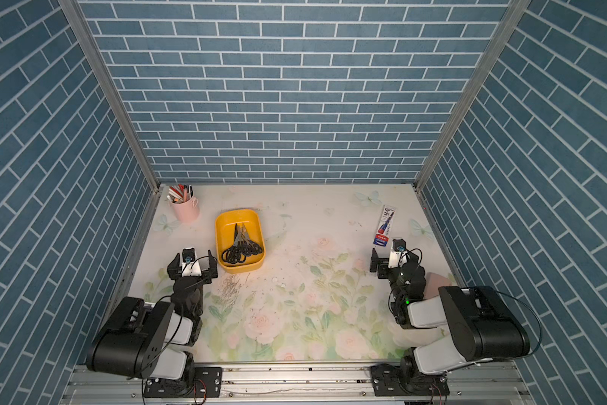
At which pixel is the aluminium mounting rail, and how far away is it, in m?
(483, 380), 0.776 m
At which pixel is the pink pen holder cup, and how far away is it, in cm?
(186, 211), 106.3 cm
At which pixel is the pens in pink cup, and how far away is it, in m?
(180, 193), 1.063 m
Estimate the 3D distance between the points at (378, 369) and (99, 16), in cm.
125.0
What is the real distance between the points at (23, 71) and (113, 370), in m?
0.658
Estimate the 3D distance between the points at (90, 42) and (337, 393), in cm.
120.1
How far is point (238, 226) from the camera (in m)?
1.084
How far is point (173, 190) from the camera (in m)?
1.057
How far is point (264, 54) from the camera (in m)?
0.850
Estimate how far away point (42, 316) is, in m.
0.664
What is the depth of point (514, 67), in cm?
78.4
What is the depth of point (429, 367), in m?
0.612
